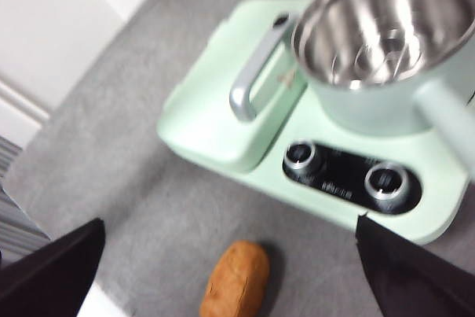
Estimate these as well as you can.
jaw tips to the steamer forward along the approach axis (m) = 0.264
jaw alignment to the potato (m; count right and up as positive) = 0.005, -0.183
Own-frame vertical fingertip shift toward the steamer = up
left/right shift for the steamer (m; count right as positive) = 0.151
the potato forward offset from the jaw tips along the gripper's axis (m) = 0.169
